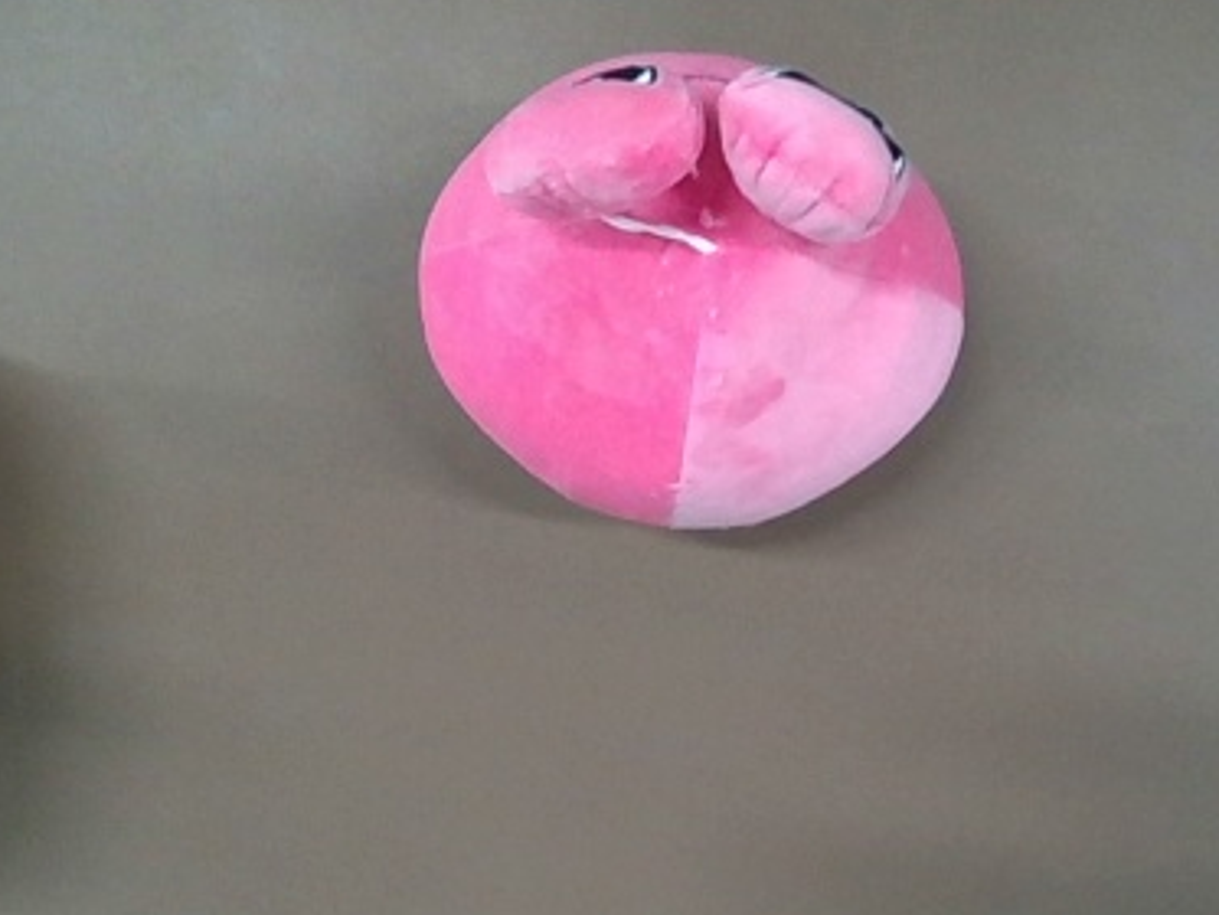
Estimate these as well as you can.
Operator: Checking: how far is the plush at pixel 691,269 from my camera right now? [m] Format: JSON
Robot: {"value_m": 0.377}
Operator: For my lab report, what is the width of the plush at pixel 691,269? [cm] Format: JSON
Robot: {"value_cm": 16.3}
